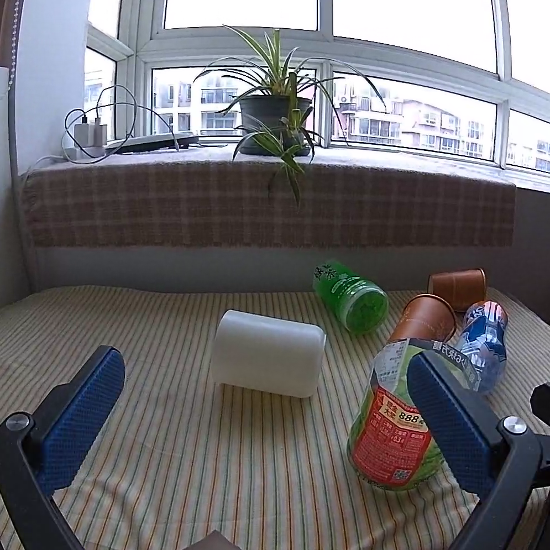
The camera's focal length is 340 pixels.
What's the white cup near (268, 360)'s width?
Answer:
7.0 centimeters
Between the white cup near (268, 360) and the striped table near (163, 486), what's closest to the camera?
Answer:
the striped table
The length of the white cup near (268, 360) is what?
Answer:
10.0 centimeters
